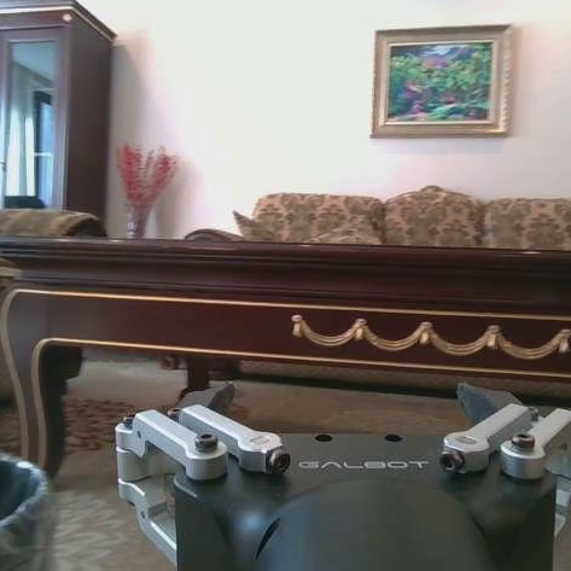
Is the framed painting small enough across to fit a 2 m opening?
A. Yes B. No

A. Yes

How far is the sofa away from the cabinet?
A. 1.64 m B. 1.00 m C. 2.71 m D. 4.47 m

C. 2.71 m

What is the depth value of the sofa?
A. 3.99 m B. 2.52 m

B. 2.52 m

